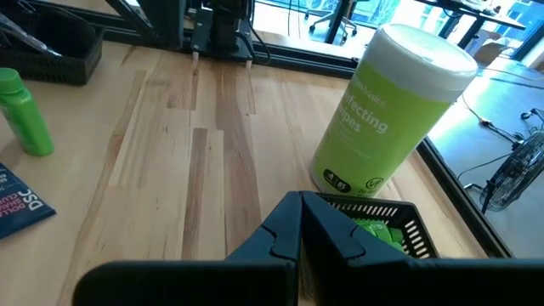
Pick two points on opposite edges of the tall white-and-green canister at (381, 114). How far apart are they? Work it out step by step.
Actual span ≈ 9.6 cm
Edges: (343, 94), (423, 137)
Span in the image = √((423 - 343)² + (137 - 94)²) = 91 px
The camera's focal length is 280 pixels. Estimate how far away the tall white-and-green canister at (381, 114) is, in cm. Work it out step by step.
Depth = focal length × actual span / span in the image = 280 × 9.6 / 91 = 29.5 cm
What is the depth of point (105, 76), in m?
0.439
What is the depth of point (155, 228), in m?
0.292
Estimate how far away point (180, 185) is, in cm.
33.6
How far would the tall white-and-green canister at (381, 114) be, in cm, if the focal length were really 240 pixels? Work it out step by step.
Depth = focal length × actual span / span in the image = 240 × 9.6 / 91 = 25.3 cm
